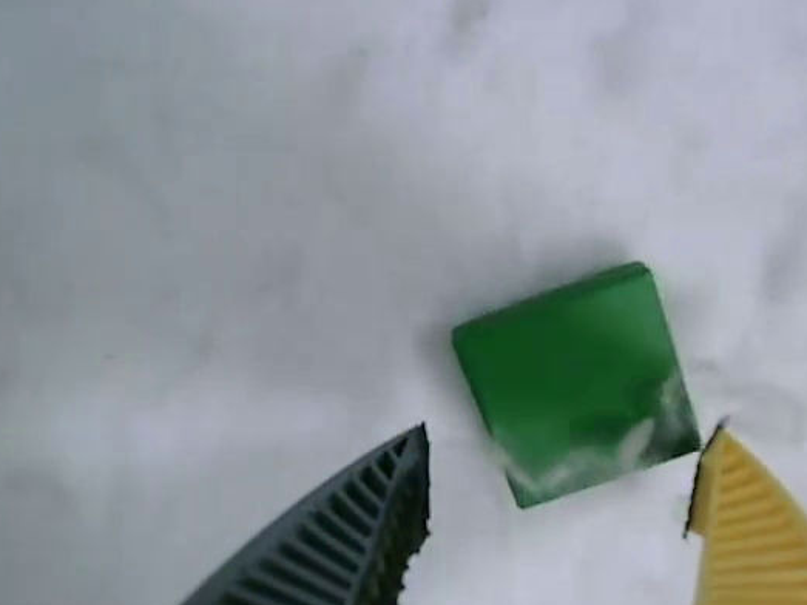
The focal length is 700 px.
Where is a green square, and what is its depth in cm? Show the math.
Position in the image: (576, 375)
Edge pixels: (482, 418), (674, 352)
Size in the image = sqrt((674 - 482)^2 + (418 - 352)^2) = 203 px
Actual size: about 3.5 cm
Distance = focal length * actual size / size in the image = 700 * 3.5 / 203 = 12.1 cm
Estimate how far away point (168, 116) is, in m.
0.114
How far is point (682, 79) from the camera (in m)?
0.112
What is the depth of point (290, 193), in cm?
11.7
